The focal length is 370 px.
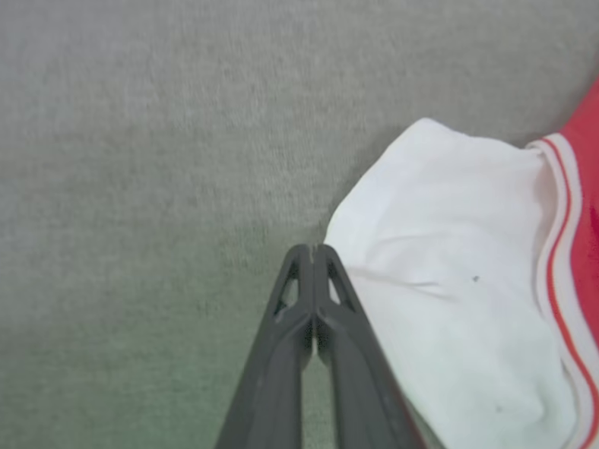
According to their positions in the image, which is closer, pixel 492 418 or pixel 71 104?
pixel 492 418

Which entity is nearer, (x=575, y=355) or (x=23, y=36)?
(x=575, y=355)

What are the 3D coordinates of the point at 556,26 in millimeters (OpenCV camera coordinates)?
(136, -105, 182)

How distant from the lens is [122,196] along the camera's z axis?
15.1 centimetres

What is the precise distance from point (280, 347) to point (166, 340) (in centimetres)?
8.6

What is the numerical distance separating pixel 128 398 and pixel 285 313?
93mm

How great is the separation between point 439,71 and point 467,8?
0.153 ft

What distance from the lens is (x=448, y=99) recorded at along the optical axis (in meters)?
0.168

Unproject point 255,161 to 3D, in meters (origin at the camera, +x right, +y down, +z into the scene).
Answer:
(-0.019, -0.027, 0.157)

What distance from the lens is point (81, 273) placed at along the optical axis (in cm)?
14.4

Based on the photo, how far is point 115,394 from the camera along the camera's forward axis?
0.447 feet

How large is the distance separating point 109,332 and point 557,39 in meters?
0.246

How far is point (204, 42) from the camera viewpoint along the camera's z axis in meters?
0.173

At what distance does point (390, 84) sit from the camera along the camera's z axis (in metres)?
0.169

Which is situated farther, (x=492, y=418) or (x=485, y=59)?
(x=485, y=59)

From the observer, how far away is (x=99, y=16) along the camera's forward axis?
176 millimetres

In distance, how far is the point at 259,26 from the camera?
0.177 meters

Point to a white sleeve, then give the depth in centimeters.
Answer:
(454, 301), 13.7 centimeters
